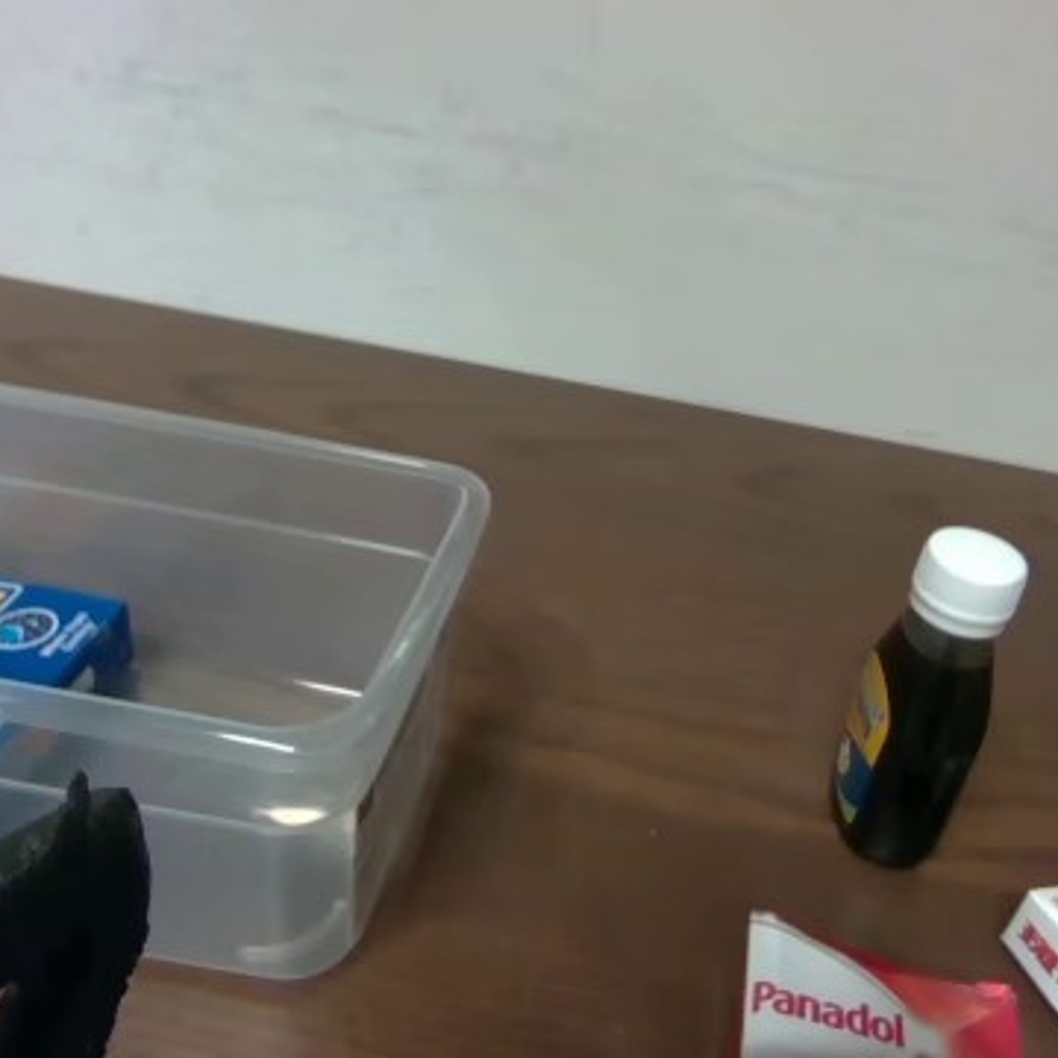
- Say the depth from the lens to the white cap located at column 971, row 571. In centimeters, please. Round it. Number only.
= 27
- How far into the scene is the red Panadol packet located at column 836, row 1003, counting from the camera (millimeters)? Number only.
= 236
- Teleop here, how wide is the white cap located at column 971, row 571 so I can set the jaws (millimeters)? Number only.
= 29
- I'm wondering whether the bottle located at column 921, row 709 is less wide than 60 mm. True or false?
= true
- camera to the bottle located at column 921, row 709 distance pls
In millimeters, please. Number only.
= 287
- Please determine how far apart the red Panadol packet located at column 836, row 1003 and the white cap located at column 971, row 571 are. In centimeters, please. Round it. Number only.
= 12
